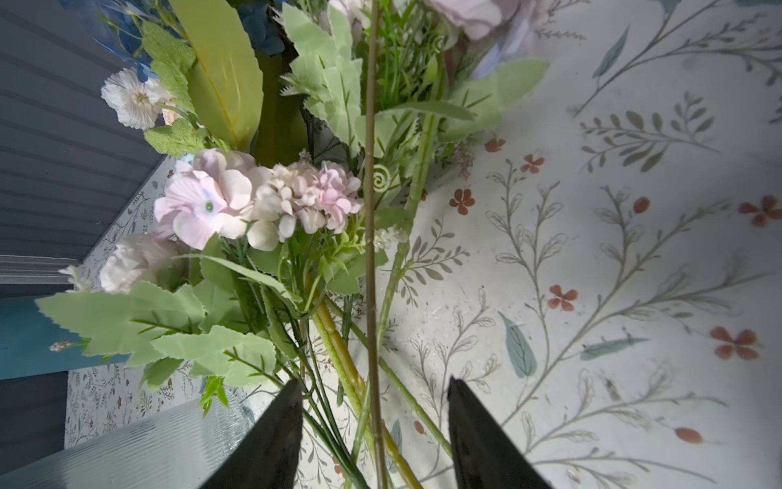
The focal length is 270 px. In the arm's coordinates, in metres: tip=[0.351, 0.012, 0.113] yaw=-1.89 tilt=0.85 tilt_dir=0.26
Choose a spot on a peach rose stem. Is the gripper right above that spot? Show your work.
Peach rose stem: pixel (335, 347)
Going straight down, the gripper lands at: (373, 394)
Gap right in the image ≈ -0.067 m
Gap up in the image ≈ 0.002 m
Image right, in the arm's axes = (cos(yaw), sin(yaw)) = (cos(-1.89), sin(-1.89)) = (-0.314, -0.949)
Image up, in the arm's axes = (-sin(yaw), cos(yaw)) = (0.949, -0.314)
Move = gap right × image right + gap up × image up = -0.067 × (-0.314, -0.949) + 0.002 × (0.949, -0.314) = (0.023, 0.063) m
New position = tip + move = (0.351, 0.012) + (0.023, 0.063) = (0.374, 0.075) m
Distance to move = √(0.023² + 0.063²) = 0.067 m
Lined up (within 0.02 m)? 0.067 ≥ 0.02, so no
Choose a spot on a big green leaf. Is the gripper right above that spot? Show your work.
Big green leaf: pixel (210, 349)
Going straight down, the gripper lands at: (373, 394)
Gap right in the image ≈ -0.117 m
Gap up in the image ≈ 0.004 m
Image right, in the arm's axes = (cos(yaw), sin(yaw)) = (cos(-1.89), sin(-1.89)) = (-0.314, -0.949)
Image up, in the arm's axes = (-sin(yaw), cos(yaw)) = (0.949, -0.314)
Move = gap right × image right + gap up × image up = -0.117 × (-0.314, -0.949) + 0.004 × (0.949, -0.314) = (0.041, 0.110) m
New position = tip + move = (0.351, 0.012) + (0.041, 0.110) = (0.392, 0.122) m
Distance to move = √(0.041² + 0.110²) = 0.117 m
Lined up (within 0.02 m)? 0.117 ≥ 0.02, so no
